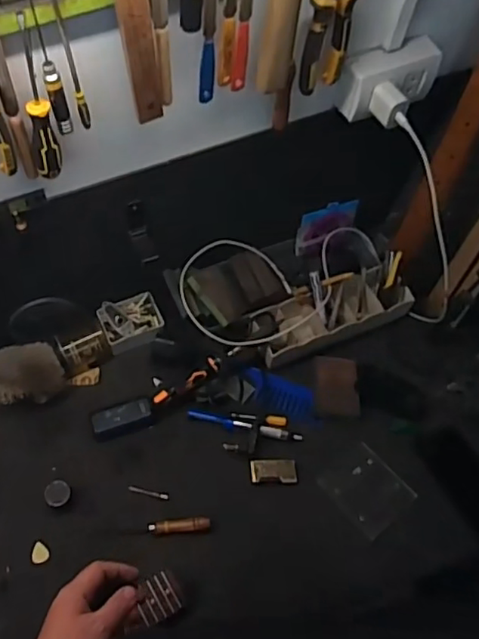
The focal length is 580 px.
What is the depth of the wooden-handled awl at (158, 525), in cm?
87.7
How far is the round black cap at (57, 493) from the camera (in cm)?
90.1
